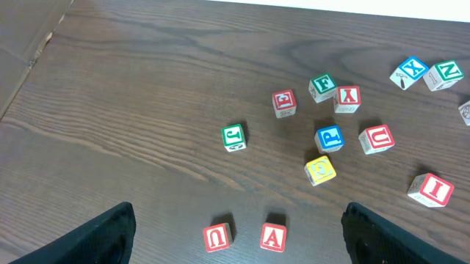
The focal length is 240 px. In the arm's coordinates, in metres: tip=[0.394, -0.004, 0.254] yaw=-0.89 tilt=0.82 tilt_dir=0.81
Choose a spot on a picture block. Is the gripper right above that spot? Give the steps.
Picture block: pixel (284, 103)
Going straight down, the gripper lands at: (260, 219)
Gap right in the picture ~ 0.042 m
Gap up in the picture ~ 0.163 m
Picture right, in the arm's axes = (cos(yaw), sin(yaw)) = (cos(-0.89), sin(-0.89)) = (0.629, -0.777)
Picture up, in the arm's axes = (-sin(yaw), cos(yaw)) = (0.777, 0.629)
Move = gap right * picture right + gap up * picture up = 0.042 * (0.629, -0.777) + 0.163 * (0.777, 0.629) = (0.153, 0.070) m
Goal = tip + move = (0.394, -0.004) + (0.153, 0.070) = (0.547, 0.066) m
Length of the move = sqrt(0.153**2 + 0.070**2) = 0.168 m
Lined up (within 0.02 m)? 0.168 >= 0.02, so no
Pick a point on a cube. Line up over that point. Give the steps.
Cube: pixel (444, 74)
Going straight down, the gripper lands at: (260, 219)
Gap right in the picture ~ 0.267 m
Gap up in the picture ~ 0.193 m
Picture right, in the arm's axes = (cos(yaw), sin(yaw)) = (cos(-0.89), sin(-0.89)) = (0.629, -0.777)
Picture up, in the arm's axes = (-sin(yaw), cos(yaw)) = (0.777, 0.629)
Move = gap right * picture right + gap up * picture up = 0.267 * (0.629, -0.777) + 0.193 * (0.777, 0.629) = (0.318, -0.086) m
Goal = tip + move = (0.394, -0.004) + (0.318, -0.086) = (0.712, -0.090) m
Length of the move = sqrt(0.318**2 + (-0.086)**2) = 0.329 m
Lined up before the move (within 0.02 m)? 0.329 >= 0.02, so no
